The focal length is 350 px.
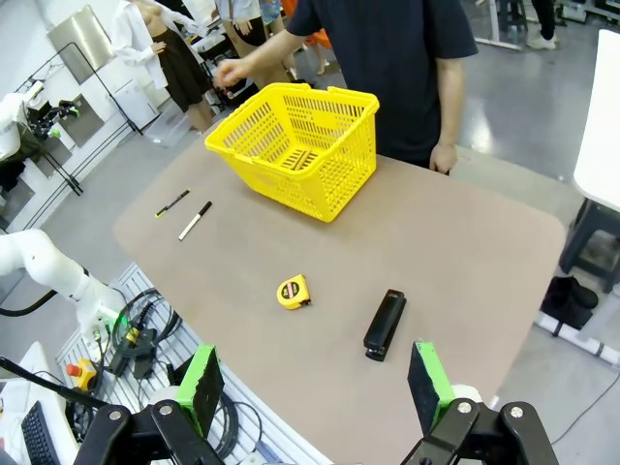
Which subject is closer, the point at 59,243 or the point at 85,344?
the point at 85,344

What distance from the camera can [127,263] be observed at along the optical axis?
2.387 m

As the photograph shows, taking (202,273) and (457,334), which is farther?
(202,273)

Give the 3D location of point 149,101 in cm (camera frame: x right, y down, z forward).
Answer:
(-196.6, -171.3, 376.0)

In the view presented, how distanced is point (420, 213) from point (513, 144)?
1731mm

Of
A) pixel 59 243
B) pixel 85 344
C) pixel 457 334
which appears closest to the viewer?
pixel 457 334

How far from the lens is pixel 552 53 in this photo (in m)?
2.372

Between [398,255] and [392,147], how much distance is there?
44.2 cm

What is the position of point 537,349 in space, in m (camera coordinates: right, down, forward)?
(0.948, 0.451, 1.211)

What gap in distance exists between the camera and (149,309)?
988 millimetres

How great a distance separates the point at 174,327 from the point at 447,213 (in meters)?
0.760

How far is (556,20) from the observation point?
2730 millimetres

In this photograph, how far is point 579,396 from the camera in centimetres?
101.4

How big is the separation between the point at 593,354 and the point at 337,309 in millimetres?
1274

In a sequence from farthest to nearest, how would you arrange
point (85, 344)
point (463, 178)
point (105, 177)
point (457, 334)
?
1. point (105, 177)
2. point (463, 178)
3. point (85, 344)
4. point (457, 334)

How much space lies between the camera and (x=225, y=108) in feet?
10.707

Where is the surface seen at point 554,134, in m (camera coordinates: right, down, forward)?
(1.624, -0.713, 1.868)

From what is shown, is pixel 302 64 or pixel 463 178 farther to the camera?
pixel 302 64

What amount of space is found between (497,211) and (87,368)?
1.156 meters

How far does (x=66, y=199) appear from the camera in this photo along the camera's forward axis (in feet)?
11.775

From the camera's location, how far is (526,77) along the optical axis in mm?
2270

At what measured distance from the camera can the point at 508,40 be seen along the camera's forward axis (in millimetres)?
2699

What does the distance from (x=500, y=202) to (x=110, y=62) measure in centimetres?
429.8
